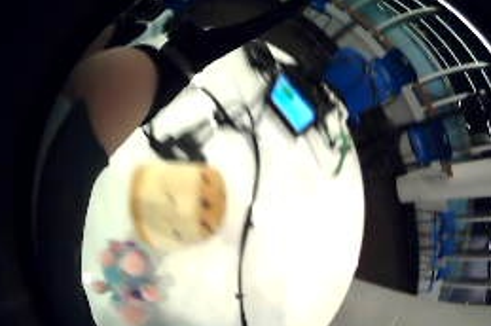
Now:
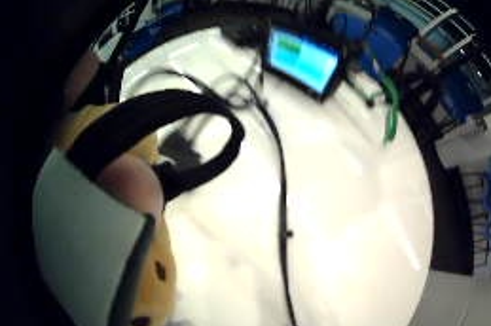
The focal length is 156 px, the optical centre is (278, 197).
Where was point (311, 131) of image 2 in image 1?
[282, 157]
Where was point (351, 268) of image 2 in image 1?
[289, 255]
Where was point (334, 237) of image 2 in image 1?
[280, 231]
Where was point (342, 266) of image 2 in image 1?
[282, 252]
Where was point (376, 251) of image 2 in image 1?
[309, 248]
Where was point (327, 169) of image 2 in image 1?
[285, 185]
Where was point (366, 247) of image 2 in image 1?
[302, 243]
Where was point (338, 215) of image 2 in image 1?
[285, 217]
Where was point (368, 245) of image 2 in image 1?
[304, 242]
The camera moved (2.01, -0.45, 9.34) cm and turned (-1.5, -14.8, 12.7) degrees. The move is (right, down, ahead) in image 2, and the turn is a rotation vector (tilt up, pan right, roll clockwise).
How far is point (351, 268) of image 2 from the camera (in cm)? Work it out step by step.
Match in image 1: (289, 255)
Lens distortion: too large to triangulate
Depth by eye: about 17.6 cm
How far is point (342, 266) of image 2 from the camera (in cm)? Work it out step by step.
Match in image 1: (282, 252)
Lens distortion: too large to triangulate
Depth by eye: about 17.5 cm
